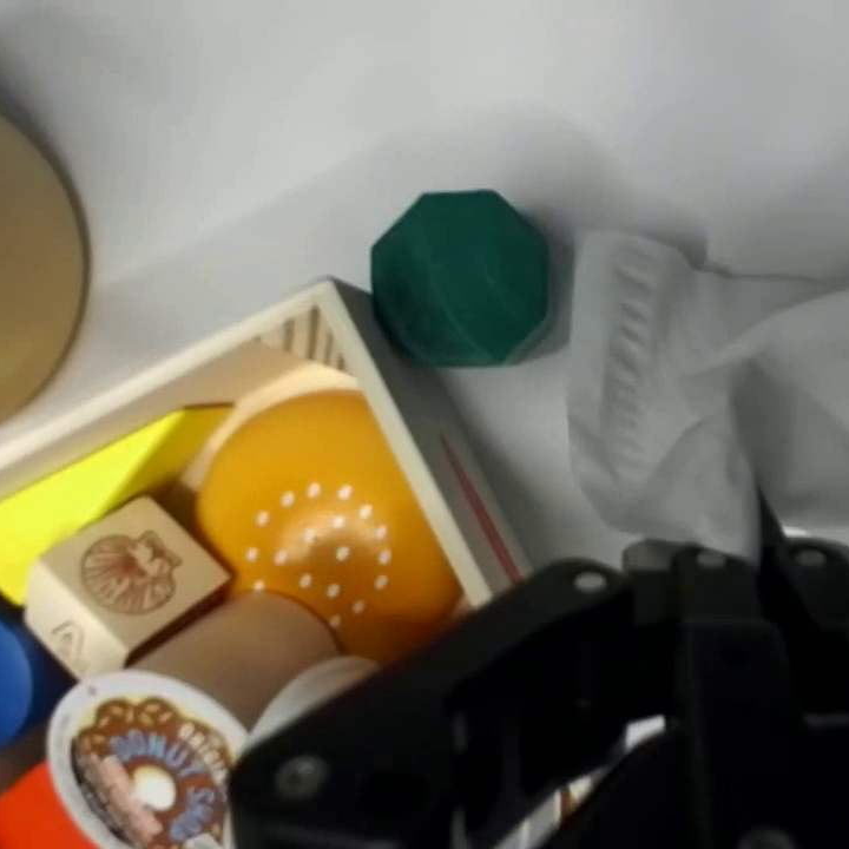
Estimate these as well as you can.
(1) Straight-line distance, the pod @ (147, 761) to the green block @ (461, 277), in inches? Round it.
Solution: Roughly 4 inches.
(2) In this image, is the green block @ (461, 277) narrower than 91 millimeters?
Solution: yes
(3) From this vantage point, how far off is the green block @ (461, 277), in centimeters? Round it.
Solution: The green block @ (461, 277) sits about 17 centimeters away.
